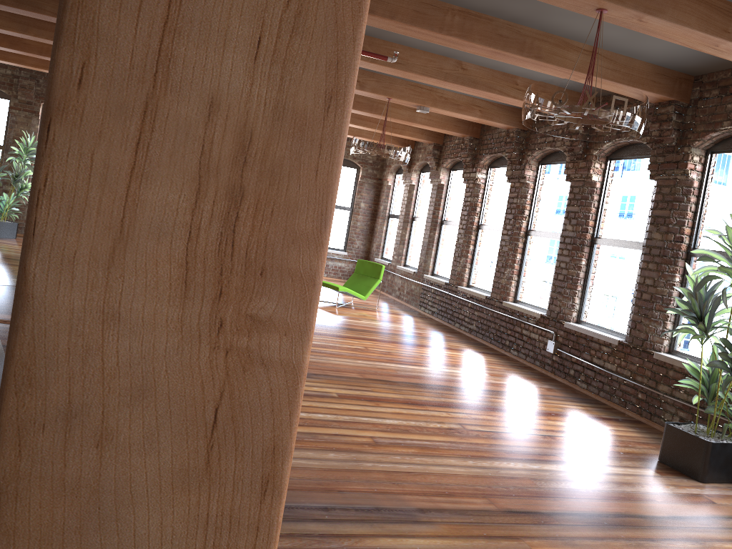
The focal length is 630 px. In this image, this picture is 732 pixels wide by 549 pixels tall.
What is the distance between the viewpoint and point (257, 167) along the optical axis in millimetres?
645

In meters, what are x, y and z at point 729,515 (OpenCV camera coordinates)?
(2.32, 1.72, 4.05)

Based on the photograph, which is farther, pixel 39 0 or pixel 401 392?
pixel 39 0

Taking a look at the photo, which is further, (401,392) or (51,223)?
(401,392)

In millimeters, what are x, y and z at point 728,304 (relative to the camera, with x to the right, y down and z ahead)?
(3234, 525, 5645)

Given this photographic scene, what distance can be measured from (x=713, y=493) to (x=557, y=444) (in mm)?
1075

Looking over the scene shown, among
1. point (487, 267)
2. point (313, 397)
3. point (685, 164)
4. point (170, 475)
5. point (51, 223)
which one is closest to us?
point (51, 223)

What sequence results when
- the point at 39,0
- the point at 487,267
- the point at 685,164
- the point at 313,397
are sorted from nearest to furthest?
the point at 313,397
the point at 685,164
the point at 39,0
the point at 487,267

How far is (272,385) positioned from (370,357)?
6399 millimetres

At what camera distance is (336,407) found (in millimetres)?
4891

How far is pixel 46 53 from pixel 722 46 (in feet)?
30.1

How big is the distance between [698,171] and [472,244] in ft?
14.8

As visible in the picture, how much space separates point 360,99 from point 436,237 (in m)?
3.24

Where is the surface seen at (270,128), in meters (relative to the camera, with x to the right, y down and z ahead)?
(-0.10, -0.12, 0.65)

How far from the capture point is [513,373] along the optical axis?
7427mm

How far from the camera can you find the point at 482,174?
10282mm

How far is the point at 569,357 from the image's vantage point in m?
7.37

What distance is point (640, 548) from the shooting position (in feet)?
10.9

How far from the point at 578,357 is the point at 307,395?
3.60 m

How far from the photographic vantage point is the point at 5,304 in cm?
235

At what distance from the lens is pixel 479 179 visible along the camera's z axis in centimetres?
1027

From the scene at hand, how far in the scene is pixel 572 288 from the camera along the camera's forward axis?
24.9ft

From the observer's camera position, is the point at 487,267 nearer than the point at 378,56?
No
